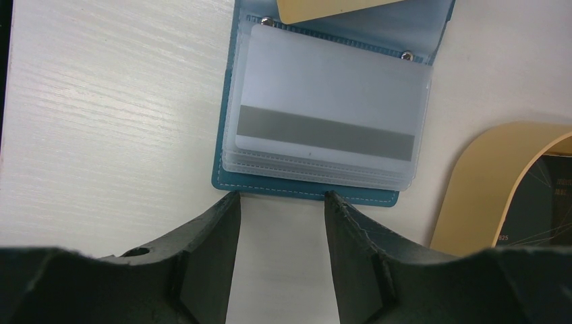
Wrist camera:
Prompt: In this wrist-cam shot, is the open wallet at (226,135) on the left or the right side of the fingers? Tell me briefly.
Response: My answer: left.

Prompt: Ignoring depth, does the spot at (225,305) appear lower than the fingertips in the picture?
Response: Yes.

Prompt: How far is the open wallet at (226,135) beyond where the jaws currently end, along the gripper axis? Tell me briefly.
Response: Around 0.7 cm to go.

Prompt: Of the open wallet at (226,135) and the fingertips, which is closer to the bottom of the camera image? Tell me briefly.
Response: The fingertips are closer to the bottom edge than the open wallet at (226,135).

